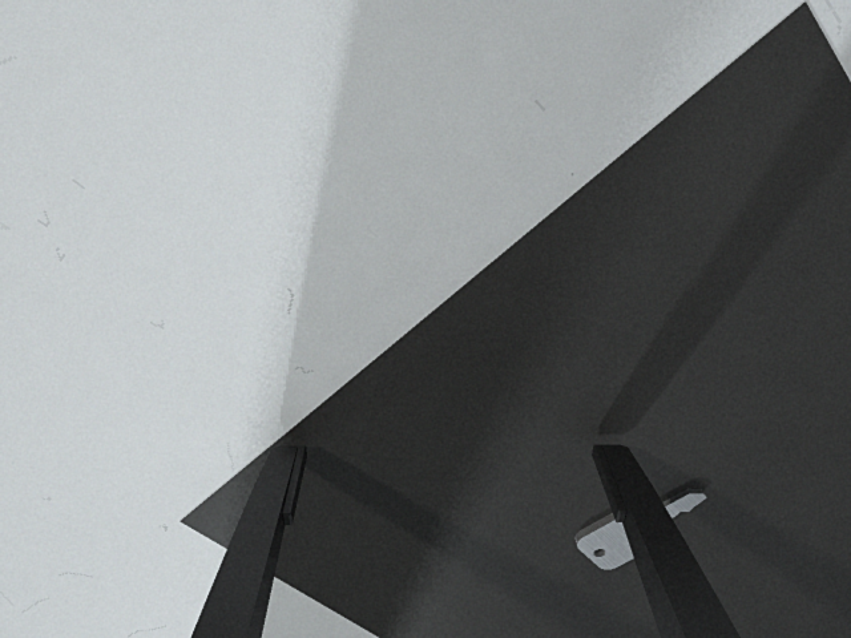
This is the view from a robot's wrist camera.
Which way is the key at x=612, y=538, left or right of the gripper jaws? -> right
